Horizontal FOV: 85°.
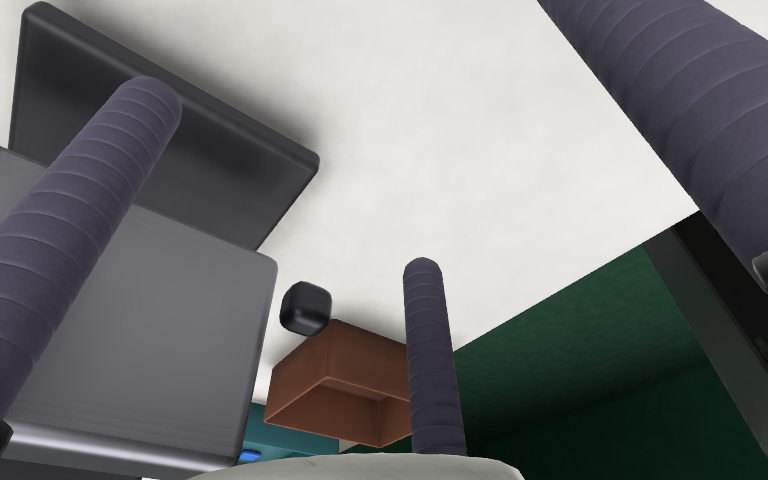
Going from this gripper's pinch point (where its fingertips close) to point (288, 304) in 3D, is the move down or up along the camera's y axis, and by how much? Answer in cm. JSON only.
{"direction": "down", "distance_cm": 6.0}

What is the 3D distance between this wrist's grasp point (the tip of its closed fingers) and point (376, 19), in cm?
8.2

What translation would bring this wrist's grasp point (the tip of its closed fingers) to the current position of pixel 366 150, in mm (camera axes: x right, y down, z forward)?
(-7, -17, 100)

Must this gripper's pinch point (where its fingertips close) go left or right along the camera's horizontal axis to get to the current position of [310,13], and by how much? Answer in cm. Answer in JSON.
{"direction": "left", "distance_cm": 3.0}

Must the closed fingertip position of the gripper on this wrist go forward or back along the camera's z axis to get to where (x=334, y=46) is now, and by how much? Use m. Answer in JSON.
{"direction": "forward", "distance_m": 0.058}

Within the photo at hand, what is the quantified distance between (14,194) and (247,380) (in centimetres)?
10.4

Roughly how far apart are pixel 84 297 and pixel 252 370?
0.062 meters

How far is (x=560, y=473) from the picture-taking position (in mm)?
2423

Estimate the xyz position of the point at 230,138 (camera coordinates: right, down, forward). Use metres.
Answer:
(-0.073, -0.048, 0.198)

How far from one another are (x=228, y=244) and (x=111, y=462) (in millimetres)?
90

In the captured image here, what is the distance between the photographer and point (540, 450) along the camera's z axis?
8.458 feet

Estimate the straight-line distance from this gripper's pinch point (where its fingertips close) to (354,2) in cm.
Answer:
8.3

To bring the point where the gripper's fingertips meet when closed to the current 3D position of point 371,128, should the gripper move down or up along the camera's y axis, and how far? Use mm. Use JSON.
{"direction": "up", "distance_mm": 27}

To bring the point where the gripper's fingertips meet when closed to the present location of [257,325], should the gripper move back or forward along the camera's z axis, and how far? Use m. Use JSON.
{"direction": "forward", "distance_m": 0.036}

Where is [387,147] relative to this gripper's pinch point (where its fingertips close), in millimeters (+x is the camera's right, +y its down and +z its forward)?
(4, -19, 99)

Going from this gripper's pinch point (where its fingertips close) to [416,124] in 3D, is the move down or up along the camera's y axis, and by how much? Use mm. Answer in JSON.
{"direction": "up", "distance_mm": 29}

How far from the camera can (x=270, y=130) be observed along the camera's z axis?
0.676ft

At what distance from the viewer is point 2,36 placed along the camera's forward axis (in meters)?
0.189

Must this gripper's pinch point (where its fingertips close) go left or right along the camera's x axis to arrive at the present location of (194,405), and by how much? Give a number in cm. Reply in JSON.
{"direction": "left", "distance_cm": 6.2}

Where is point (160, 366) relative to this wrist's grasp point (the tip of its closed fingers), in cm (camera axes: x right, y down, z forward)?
(-7.4, 7.7, 0.5)
